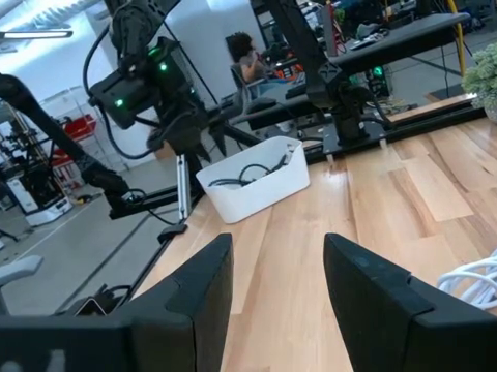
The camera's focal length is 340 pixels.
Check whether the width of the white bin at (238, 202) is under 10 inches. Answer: Yep.
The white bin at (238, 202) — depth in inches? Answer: About 22.8 inches.
